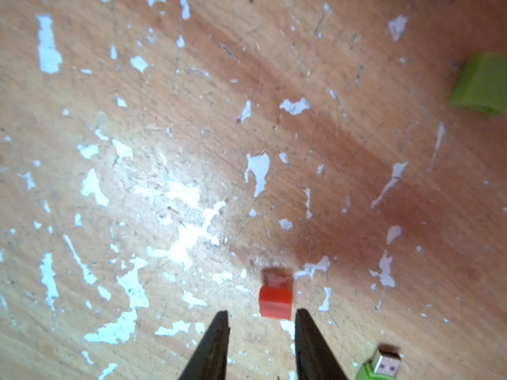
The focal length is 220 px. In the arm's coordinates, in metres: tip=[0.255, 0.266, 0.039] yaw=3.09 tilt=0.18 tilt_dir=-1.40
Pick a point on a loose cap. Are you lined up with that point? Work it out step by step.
Loose cap: pixel (275, 298)
Spot straight below the gripper: (265, 295)
Offset right in the picture ≈ 0.005 m
Offset up in the picture ≈ -0.002 m
Picture right, in the arm's axes = (cos(yaw), sin(yaw)) = (cos(3.09), sin(3.09)) = (-0.999, 0.052)
Picture up, in the arm's axes = (-sin(yaw), cos(yaw)) = (-0.052, -0.999)
Move = offset right * picture right + offset up * picture up = 0.005 * (-0.999, 0.052) + (-0.002) * (-0.052, -0.999) = (-0.005, 0.002) m
New position = tip + move = (0.255, 0.266) + (-0.005, 0.002) = (0.250, 0.268) m
Length of the move = sqrt((-0.005)^2 + 0.002^2) = 0.005 m
Lined up (within 0.02 m)? 0.005 < 0.02, so yes
